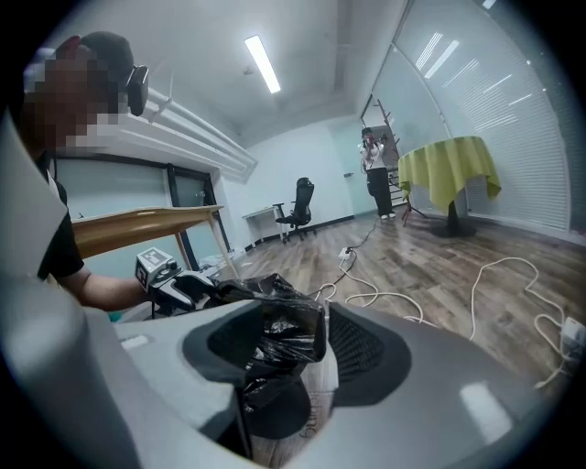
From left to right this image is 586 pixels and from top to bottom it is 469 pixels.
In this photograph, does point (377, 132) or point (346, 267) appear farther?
point (377, 132)

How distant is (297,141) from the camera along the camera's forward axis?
308.8 cm

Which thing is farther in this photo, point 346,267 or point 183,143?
point 183,143

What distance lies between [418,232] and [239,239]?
291.3cm

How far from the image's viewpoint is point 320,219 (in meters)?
3.330

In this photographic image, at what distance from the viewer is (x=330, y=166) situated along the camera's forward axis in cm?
305.2

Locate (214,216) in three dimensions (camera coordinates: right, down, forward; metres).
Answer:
(-1.597, -0.341, 2.542)

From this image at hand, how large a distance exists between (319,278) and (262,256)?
1365mm

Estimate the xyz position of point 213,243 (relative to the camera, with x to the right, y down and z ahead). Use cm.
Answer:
(-149.4, 18.0, 235.4)

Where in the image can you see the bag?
[288,334]

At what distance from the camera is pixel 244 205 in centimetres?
317.6

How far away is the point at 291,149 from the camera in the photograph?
3.144m

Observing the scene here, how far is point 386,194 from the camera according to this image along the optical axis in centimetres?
215.7

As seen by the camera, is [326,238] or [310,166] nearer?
[326,238]

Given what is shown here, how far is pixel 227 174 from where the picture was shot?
275.5 centimetres

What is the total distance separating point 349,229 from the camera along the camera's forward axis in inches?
88.67

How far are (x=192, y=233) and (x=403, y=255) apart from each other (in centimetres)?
268.4

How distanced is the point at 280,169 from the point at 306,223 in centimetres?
172.6
